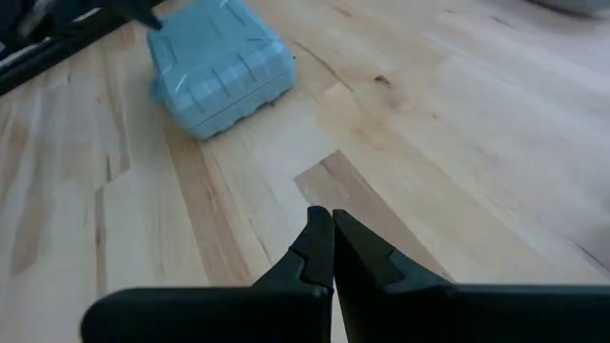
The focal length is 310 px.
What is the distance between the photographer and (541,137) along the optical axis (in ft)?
0.66

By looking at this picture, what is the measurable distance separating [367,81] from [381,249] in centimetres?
23.1

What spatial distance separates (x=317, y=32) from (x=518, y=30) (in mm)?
193

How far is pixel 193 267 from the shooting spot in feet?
0.74

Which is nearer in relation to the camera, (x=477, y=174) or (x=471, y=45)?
(x=477, y=174)

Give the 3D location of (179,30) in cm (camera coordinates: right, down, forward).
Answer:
(-13.8, -15.6, 33.6)

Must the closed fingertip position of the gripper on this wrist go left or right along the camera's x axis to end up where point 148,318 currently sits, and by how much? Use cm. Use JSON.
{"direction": "left", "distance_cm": 2.8}

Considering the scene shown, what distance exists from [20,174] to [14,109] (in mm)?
196

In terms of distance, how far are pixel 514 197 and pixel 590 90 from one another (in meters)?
0.10

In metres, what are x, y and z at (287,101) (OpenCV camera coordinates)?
(-0.017, -0.068, 0.297)

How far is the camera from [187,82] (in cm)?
27.1

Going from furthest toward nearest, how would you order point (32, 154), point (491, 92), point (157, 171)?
point (32, 154), point (157, 171), point (491, 92)

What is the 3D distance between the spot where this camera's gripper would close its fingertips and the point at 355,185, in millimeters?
116

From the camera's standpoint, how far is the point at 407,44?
29.3cm

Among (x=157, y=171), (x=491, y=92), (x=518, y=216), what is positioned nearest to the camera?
(x=518, y=216)

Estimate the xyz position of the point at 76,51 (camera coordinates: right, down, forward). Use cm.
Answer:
(-40.9, -21.6, 54.8)

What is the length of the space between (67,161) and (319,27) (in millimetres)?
333

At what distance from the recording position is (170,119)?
1.119 feet

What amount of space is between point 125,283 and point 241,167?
0.13m

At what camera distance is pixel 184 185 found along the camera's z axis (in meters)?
0.28

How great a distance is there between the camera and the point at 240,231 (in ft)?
0.75

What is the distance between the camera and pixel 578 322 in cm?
3.6

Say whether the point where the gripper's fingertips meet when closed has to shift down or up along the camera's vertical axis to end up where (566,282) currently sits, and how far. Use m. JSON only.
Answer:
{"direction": "down", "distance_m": 0.037}

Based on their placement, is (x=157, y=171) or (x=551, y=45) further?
(x=157, y=171)

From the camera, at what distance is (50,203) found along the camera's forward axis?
32.3 cm

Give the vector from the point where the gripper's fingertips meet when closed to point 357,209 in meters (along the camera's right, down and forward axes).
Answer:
(0.025, 0.006, 0.101)

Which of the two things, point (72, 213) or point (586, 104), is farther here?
point (72, 213)
